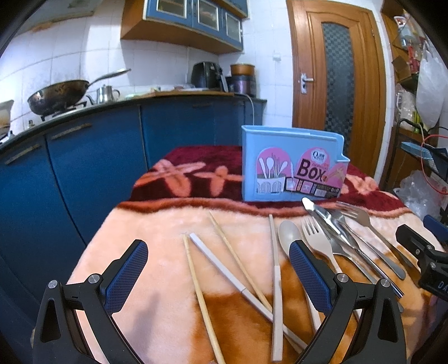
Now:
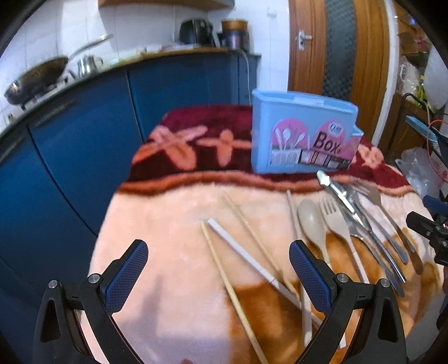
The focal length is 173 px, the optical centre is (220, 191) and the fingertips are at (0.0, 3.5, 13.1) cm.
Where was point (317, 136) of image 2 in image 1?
[300, 164]
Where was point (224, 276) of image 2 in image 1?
[196, 283]
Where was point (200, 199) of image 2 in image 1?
[187, 218]
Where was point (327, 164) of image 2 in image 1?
[313, 192]
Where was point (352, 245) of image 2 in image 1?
[335, 263]
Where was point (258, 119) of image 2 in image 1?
[245, 150]
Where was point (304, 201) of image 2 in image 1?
[284, 222]
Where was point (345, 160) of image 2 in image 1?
[334, 188]
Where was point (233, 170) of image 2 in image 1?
[222, 198]
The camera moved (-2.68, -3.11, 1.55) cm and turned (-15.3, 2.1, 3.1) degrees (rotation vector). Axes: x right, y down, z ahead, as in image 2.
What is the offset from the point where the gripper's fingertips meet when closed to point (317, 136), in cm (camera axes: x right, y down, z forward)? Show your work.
Match in image 1: (300, 164)
Lens distortion: too large to triangulate
Depth by eye ≈ 19.9 cm
Right of the camera ≈ 13.1 cm
Down from the camera ≈ -7.4 cm
Offset = (right, down, depth) - fingertips = (13.1, -7.4, 19.9) - (0.0, 3.5, 13.1) = (13.1, -10.9, 6.8) cm
Would the fingertips close on that exact spot? no
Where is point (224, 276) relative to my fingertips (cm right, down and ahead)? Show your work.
Match in image 1: (196, 283)
Lens distortion: significant, but it mostly cancels in the depth
With the camera's turn undone = (196, 283) rotated by (15.3, -2.1, -3.1) degrees = (195, 231)
Disparity in y = 231 - 276 = -45 px
Pixels from centre = 231 - 191 = 40 px
Depth = (focal length · move down - pixels from centre · move ahead) / disparity = (173 · (-3.11) - 40 · 1.55) / (-45) = (-538.03 - 62) / (-45) = -600.03 / (-45) = 13.3 cm
Right of the camera ≈ 0.4 cm
Down from the camera ≈ 7.1 cm
Offset = (right, down, depth) - fingertips = (0.4, 7.1, 13.3) - (0.0, 3.5, 13.1) = (0.4, 3.6, 0.2) cm
Would the fingertips close on that exact spot? no
